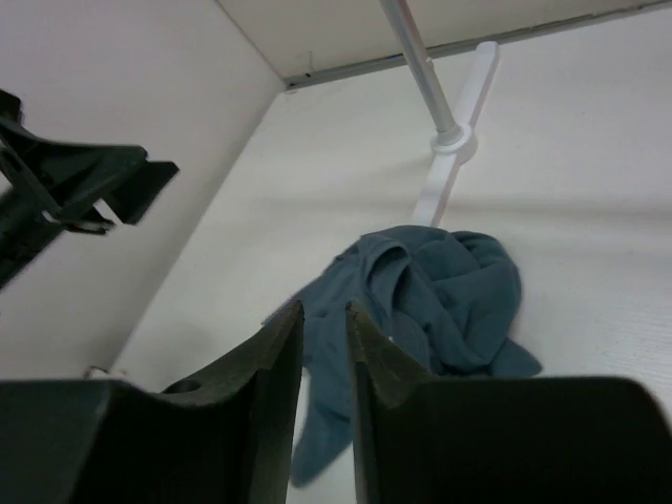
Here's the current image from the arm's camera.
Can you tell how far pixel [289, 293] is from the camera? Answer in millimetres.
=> 594
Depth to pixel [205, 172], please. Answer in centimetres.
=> 88.4
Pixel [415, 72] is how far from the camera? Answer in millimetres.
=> 462
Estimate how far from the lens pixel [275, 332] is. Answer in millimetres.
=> 113
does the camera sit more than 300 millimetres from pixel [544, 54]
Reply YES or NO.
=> YES
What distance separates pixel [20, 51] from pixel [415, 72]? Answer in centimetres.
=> 61.2
